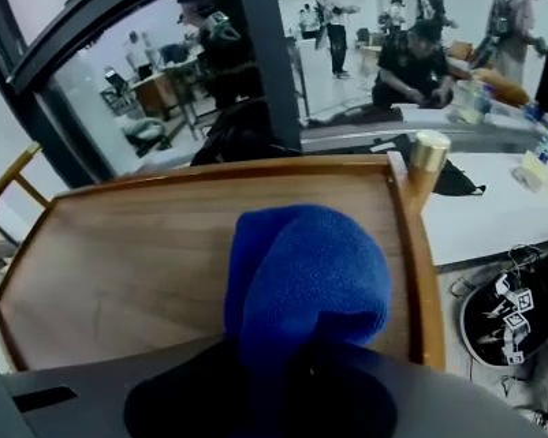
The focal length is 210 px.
Query: When you look at this photo, can you tell me which of the two, the spot at column 107, row 203 or the spot at column 197, row 313, is positioned farther away from the camera that took it? Return JSON.
Result: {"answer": "spot at column 107, row 203"}
Query: depth of the spot at column 254, row 347
[inches] A rough figure will do. Return JSON.
Result: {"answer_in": 3}
Query: Quick sanity check: the spot at column 168, row 262 more than 20 inches out from the camera? Return JSON.
Result: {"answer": false}
Query: Which of the spot at column 105, row 186 and the spot at column 448, row 179 is at the front, depth-wise? Return JSON.
Result: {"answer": "spot at column 105, row 186"}
